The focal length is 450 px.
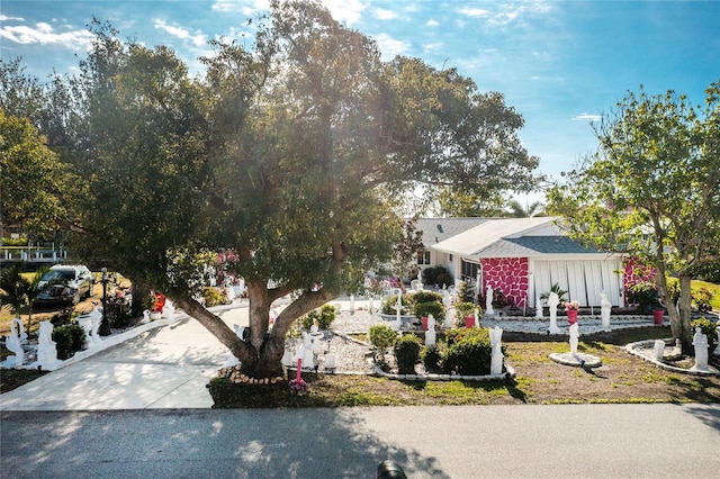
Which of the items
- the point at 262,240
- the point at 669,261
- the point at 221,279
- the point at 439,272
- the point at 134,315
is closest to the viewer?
the point at 262,240

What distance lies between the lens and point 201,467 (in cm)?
698

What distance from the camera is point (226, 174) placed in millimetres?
9102

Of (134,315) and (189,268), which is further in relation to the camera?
(134,315)

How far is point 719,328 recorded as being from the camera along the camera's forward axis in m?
14.1

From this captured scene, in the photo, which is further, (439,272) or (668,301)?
(439,272)

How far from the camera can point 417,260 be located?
33.2 metres

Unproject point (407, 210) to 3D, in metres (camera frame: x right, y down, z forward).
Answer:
(1.38, -0.83, 13.05)

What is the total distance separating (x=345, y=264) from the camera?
1051 cm

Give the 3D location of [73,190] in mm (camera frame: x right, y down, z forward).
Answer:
(-5853, -1000, 9250)

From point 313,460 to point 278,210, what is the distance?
4667 millimetres

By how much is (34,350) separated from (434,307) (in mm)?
13553

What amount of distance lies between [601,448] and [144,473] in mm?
7450

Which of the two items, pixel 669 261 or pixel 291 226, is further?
pixel 669 261

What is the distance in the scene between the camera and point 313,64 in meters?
9.15

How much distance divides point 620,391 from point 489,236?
47.6ft

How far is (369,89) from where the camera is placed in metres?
9.30

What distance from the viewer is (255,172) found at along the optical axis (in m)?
9.23

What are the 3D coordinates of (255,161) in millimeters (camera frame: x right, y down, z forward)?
(-2108, -1584, 9164)

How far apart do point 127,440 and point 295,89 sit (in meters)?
7.32

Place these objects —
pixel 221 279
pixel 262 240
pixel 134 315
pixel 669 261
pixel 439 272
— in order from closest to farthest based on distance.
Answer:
1. pixel 262 240
2. pixel 221 279
3. pixel 669 261
4. pixel 134 315
5. pixel 439 272

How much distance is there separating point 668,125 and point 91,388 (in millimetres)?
16554

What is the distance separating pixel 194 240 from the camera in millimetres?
9688
